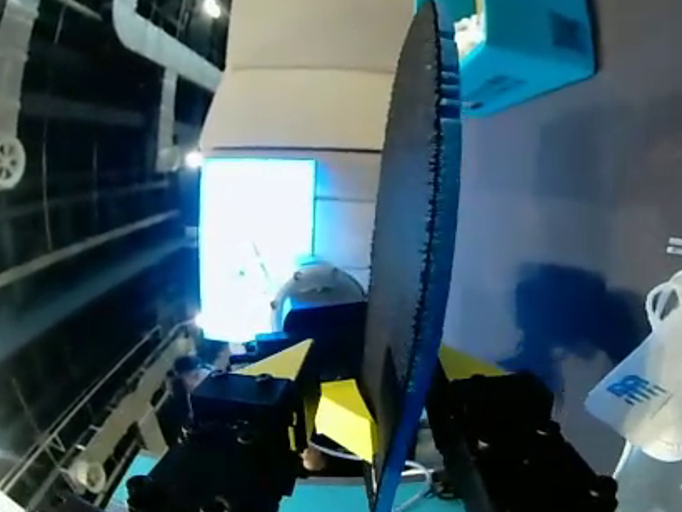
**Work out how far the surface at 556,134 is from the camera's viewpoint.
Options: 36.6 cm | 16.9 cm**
36.6 cm

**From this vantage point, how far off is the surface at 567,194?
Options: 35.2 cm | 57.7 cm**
35.2 cm

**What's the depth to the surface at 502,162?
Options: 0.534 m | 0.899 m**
0.534 m

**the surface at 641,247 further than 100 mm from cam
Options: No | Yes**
Yes

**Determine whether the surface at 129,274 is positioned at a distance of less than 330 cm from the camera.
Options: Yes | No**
No

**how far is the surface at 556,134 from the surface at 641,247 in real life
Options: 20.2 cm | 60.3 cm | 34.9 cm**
20.2 cm

